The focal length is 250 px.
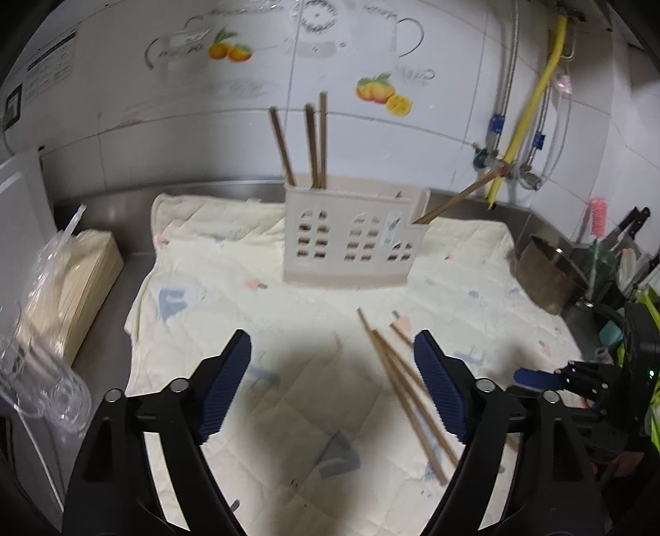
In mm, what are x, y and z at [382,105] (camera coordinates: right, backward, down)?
(79, -343, -258)

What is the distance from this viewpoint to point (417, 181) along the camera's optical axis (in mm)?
445

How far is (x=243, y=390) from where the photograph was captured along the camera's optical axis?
22.0cm

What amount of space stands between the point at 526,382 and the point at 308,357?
0.793 ft

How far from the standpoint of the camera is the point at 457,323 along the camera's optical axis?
334 millimetres

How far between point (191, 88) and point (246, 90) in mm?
86

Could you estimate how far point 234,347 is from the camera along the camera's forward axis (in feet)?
0.31

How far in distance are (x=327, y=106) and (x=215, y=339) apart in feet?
1.17

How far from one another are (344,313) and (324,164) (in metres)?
0.18

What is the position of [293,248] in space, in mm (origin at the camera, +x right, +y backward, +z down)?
(-49, -321, -23)

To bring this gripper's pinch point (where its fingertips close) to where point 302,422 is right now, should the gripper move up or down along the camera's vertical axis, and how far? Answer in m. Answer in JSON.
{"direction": "down", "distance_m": 0.112}

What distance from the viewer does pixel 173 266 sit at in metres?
0.33

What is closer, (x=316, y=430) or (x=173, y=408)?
(x=173, y=408)

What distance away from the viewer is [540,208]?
0.51m

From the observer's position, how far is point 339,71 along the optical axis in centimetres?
29.6

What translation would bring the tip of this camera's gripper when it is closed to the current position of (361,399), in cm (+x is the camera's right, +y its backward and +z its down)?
(3.0, -10.3, 10.1)

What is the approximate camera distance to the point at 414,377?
0.26 metres

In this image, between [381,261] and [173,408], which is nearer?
[173,408]

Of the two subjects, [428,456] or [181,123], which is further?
[181,123]

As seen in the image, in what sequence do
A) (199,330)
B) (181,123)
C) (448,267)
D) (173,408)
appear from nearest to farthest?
(173,408) → (199,330) → (181,123) → (448,267)

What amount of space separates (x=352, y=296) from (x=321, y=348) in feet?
0.32

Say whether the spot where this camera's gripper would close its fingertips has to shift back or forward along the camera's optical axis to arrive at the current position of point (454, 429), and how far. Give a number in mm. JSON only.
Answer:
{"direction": "back", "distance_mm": 67}

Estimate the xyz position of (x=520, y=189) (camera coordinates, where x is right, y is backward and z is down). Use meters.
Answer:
(0.489, -0.505, -0.199)

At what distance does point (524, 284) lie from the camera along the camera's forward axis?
1.364ft

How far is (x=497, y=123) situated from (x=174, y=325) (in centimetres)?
62.0

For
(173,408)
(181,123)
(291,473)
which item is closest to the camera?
(173,408)

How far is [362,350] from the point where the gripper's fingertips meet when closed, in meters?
0.17
